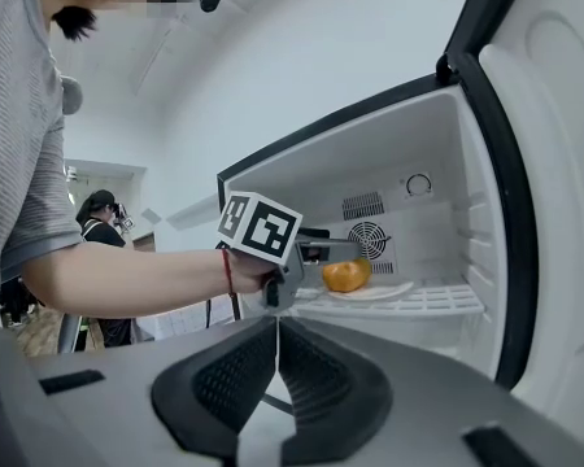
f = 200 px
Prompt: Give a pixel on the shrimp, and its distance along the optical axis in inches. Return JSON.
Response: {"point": null, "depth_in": null}

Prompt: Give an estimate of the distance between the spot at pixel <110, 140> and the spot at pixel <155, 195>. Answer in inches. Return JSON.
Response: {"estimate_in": 35.8}

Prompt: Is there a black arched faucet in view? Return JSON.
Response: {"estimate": false}

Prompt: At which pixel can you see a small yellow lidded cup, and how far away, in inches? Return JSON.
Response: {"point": null, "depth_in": null}

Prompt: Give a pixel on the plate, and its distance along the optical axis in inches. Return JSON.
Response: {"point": [383, 292], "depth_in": 11.4}

